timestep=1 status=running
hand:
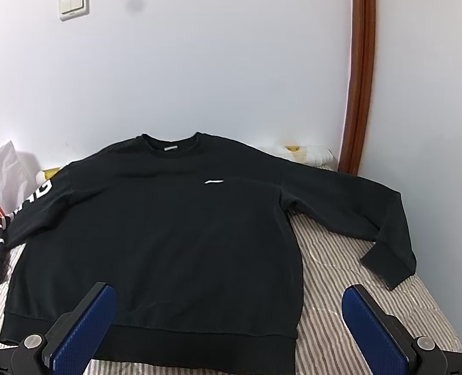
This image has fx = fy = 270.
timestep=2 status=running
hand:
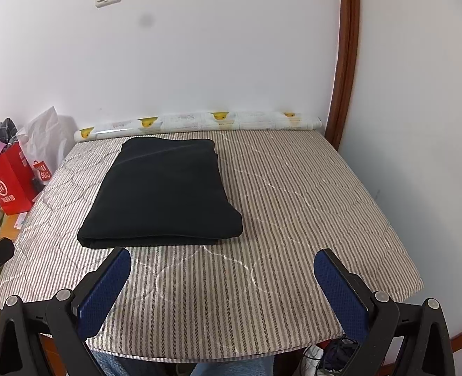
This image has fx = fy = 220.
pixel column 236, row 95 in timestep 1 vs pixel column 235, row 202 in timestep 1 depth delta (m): 0.14
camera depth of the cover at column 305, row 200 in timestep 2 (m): 0.46
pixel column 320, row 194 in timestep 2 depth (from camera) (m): 0.48
